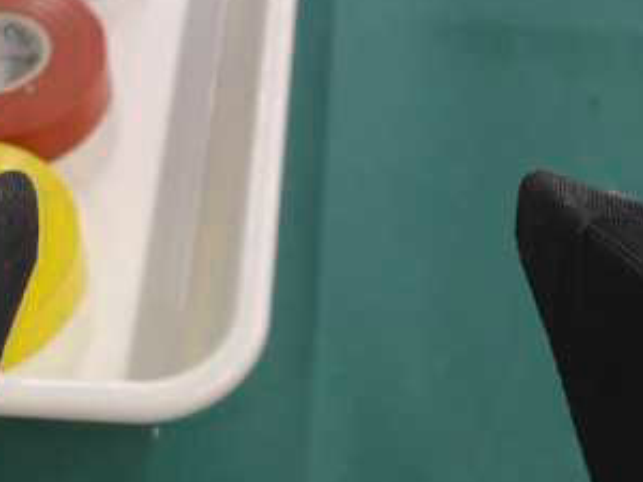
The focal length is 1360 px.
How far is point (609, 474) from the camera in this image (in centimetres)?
13.9

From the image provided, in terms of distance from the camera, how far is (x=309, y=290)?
412 millimetres

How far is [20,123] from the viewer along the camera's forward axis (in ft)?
1.382

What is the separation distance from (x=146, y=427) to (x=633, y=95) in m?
0.201

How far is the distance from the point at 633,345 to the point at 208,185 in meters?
0.308

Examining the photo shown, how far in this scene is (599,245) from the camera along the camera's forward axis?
13.6 cm

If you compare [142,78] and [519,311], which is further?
[142,78]

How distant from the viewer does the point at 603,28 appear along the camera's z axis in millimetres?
482

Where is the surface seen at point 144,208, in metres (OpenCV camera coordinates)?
(-0.055, -0.010, 0.427)

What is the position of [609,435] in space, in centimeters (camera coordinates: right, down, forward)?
(2.9, 1.9, 14.0)

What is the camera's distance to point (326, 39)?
0.474 metres

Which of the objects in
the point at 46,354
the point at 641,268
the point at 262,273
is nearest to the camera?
the point at 641,268

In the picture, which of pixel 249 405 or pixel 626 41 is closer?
pixel 249 405

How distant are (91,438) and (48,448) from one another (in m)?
0.012

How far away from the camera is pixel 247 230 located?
373 millimetres

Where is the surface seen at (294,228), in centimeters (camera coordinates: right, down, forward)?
(-0.8, -0.4, 42.5)

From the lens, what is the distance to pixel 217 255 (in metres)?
0.402

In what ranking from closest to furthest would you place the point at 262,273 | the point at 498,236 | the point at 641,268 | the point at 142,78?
the point at 641,268 < the point at 262,273 < the point at 498,236 < the point at 142,78

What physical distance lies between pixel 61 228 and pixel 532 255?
0.844ft

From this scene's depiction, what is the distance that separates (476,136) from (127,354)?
0.453 ft

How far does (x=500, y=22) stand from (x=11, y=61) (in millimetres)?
171

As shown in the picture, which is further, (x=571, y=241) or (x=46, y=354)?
(x=46, y=354)

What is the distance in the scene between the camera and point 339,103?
456 mm
